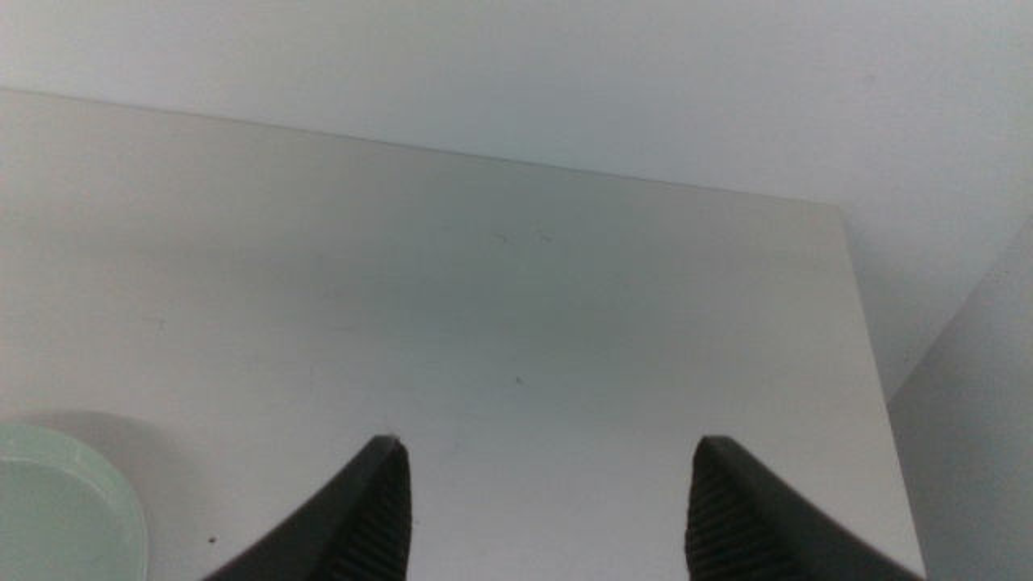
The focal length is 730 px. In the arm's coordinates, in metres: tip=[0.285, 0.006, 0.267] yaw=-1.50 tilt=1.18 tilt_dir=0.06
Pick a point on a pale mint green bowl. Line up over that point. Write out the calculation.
Pale mint green bowl: at (73, 533)
Where the gripper would land: below the image
Offset right in the image ~ -0.218 m
Offset up in the image ~ 0.119 m
Image right, in the arm's axes = (cos(yaw), sin(yaw)) = (cos(-1.50), sin(-1.50)) = (0.071, -0.997)
Image up, in the arm's axes = (-sin(yaw), cos(yaw)) = (0.997, 0.071)
Move = offset right * image right + offset up * image up = -0.218 * (0.071, -0.997) + 0.119 * (0.997, 0.071) = (0.103, 0.226) m
New position = tip + move = (0.285, 0.006) + (0.103, 0.226) = (0.388, 0.232) m
Length of the move = sqrt(0.103**2 + 0.226**2) = 0.248 m
Lined up to begin with (within 0.02 m)? 0.248 >= 0.02, so no
